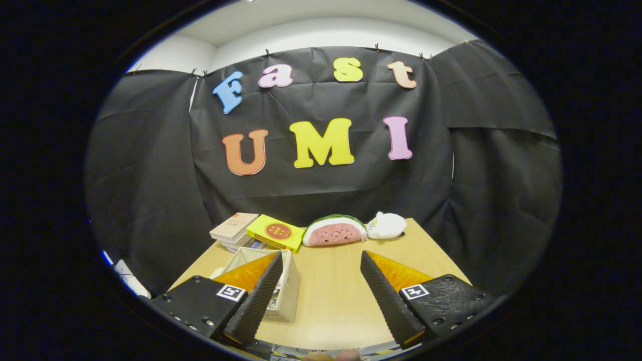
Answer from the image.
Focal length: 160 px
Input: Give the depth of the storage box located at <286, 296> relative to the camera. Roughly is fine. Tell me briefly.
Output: It's roughly 300 mm from the lens.
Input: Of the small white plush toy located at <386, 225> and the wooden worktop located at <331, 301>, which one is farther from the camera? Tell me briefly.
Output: I'd go with the small white plush toy.
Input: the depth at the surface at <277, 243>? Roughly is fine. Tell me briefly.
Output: Estimated at 638 mm.
